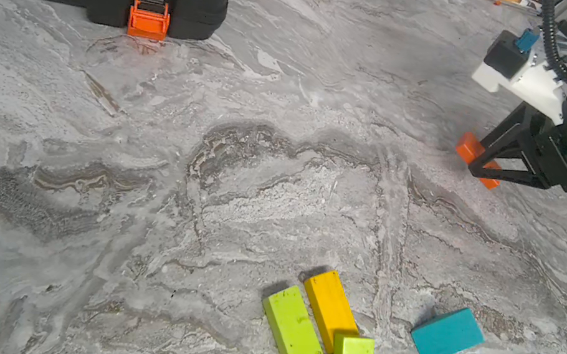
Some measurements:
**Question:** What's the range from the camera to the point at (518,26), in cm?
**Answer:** 76.2cm

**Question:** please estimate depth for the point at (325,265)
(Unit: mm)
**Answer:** 400mm

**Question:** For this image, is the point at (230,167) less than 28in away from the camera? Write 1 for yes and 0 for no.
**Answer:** 1

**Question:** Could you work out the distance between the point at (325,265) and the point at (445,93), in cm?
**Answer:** 32.7cm

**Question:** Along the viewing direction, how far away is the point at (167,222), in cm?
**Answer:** 35.8cm

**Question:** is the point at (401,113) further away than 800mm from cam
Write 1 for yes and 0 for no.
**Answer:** 0

